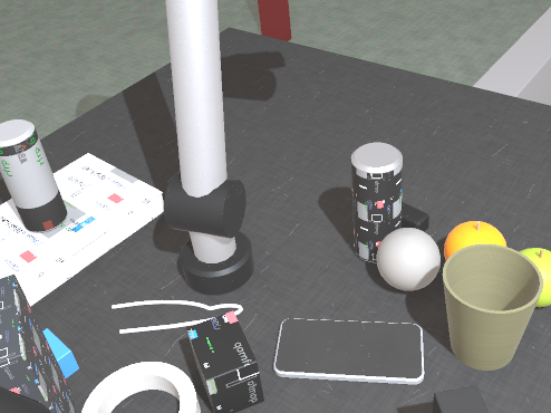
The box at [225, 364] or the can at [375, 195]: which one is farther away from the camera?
can

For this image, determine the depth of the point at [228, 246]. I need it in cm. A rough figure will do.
72

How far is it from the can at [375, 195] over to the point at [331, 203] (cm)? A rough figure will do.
16

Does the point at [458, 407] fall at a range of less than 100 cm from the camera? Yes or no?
yes

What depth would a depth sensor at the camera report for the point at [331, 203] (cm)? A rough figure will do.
83

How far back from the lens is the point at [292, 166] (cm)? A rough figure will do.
90

